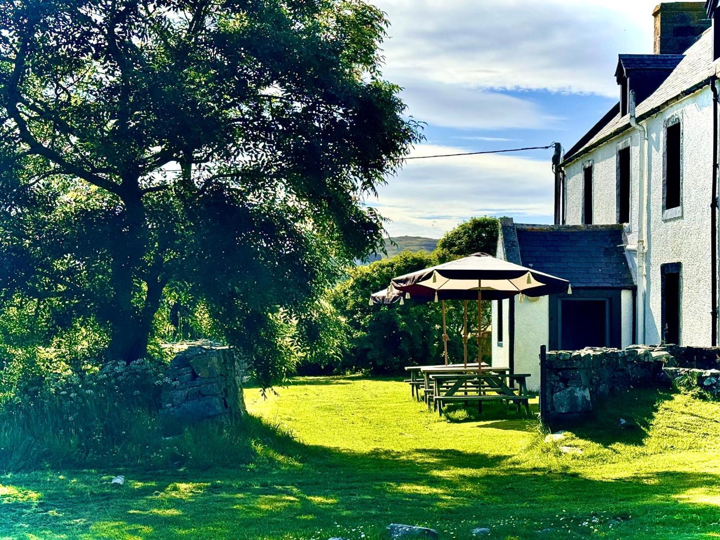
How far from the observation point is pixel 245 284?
1218cm

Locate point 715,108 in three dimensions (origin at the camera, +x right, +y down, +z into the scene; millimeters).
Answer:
(7179, -3264, 15617)

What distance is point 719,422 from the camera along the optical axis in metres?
11.4

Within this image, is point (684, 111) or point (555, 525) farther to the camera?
point (684, 111)

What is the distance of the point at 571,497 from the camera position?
849cm

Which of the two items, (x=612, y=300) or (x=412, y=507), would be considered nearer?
(x=412, y=507)

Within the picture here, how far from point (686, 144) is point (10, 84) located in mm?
13569

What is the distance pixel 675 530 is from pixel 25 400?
9516mm

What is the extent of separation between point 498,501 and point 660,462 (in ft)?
9.61

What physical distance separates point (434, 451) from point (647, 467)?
3509 mm

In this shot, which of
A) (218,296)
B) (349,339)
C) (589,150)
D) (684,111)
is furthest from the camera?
(349,339)

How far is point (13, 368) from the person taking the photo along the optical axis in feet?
44.2

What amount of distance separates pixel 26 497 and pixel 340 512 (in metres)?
3.72

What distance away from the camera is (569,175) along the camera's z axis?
2558 centimetres

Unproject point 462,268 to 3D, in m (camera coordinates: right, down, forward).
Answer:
(1.91, -0.02, 14.44)

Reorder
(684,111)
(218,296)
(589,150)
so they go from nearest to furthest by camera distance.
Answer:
(218,296) < (684,111) < (589,150)

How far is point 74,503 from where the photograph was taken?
862cm

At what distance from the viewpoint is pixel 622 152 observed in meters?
20.9

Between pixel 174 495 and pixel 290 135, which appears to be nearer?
pixel 174 495

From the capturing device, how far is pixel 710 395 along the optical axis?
40.3ft

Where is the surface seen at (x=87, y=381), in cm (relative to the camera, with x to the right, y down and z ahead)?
(-432, 176, 1223)

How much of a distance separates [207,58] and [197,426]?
594 centimetres

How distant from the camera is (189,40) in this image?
1284 cm
